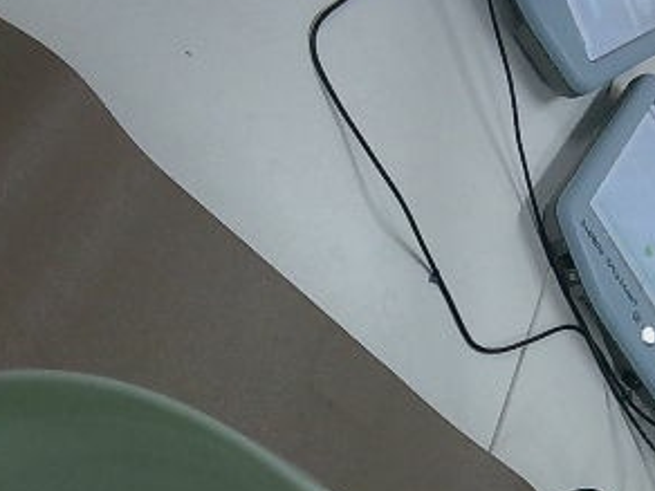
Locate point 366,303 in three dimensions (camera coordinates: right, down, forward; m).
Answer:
(0.023, 0.034, 0.615)

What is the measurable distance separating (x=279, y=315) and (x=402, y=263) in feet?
0.725

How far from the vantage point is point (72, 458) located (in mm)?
197

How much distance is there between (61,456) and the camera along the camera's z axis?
19.7cm

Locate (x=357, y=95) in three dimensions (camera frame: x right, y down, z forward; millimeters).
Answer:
(19, -92, 653)

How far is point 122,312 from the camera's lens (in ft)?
1.262

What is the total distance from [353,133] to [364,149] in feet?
0.038

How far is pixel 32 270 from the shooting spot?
1.205 ft

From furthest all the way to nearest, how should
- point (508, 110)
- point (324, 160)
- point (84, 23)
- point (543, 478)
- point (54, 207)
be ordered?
point (508, 110)
point (543, 478)
point (324, 160)
point (84, 23)
point (54, 207)

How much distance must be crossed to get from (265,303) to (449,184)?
287 millimetres

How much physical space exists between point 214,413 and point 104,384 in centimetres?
22.2

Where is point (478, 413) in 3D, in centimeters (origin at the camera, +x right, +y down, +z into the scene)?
(9.7, 10.8, 65.6)

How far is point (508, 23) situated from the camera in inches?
30.63

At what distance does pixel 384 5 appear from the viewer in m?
0.690

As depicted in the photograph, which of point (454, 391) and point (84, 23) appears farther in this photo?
point (454, 391)

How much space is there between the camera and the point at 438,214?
26.59 inches

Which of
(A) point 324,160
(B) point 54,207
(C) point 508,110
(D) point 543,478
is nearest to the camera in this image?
(B) point 54,207

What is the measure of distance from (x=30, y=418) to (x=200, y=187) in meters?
0.372

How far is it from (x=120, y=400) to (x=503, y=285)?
21.36 inches

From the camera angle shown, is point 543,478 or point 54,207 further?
point 543,478

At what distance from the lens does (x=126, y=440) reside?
18.9 cm

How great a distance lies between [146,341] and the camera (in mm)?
388

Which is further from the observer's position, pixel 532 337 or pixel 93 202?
pixel 532 337
